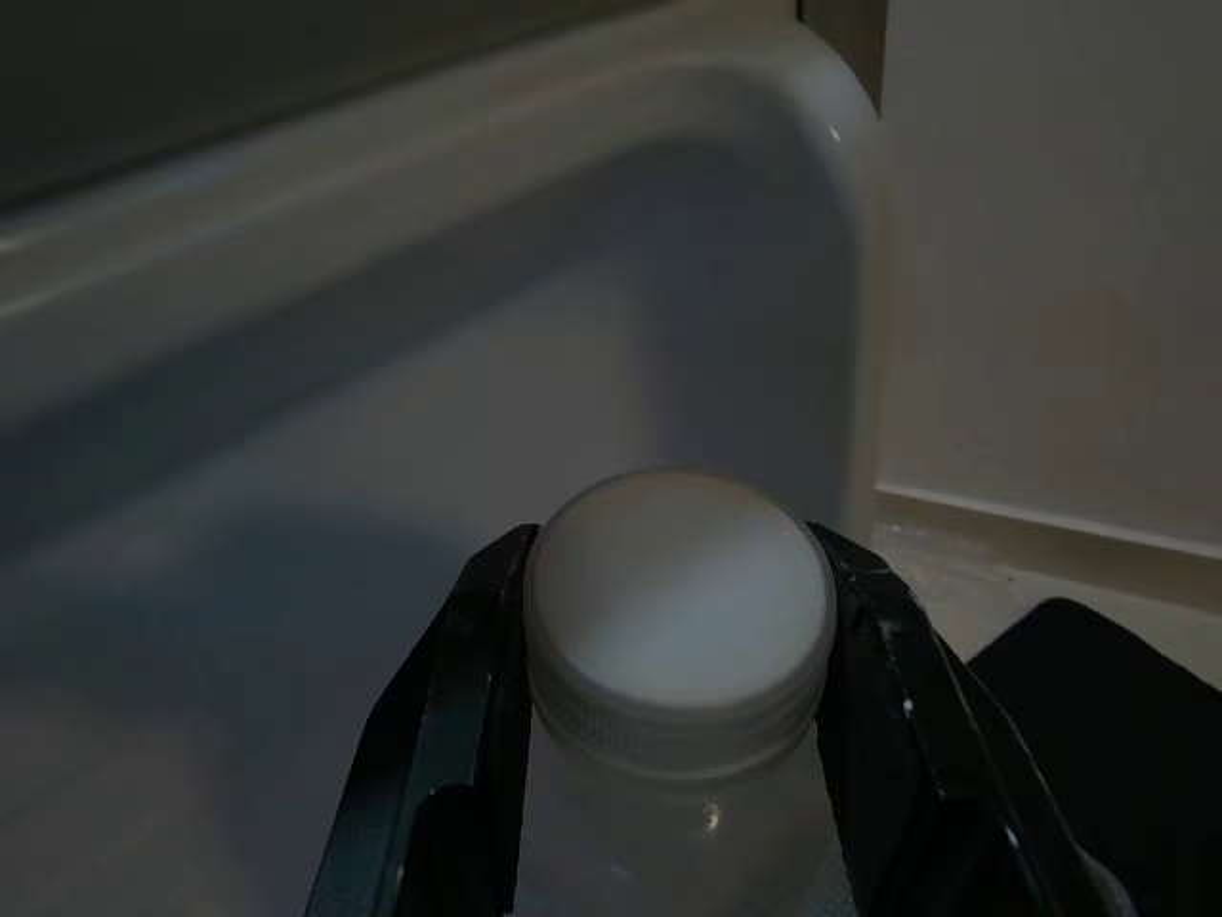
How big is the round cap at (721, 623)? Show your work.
Real span ~ 3.4 cm
Edges: (526, 623), (833, 623)
Apparent span = 833 - 526 = 307 px
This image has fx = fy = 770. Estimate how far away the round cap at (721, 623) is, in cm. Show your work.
Distance from the camera = focal length * real span / apparent span = 770 * 3.4 / 307 = 8.5 cm
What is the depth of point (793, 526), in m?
0.094
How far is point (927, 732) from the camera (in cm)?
6.9
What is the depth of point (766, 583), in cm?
8.7
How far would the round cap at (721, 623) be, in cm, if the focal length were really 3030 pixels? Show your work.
Distance from the camera = focal length * real span / apparent span = 3030 * 3.4 / 307 = 33.6 cm
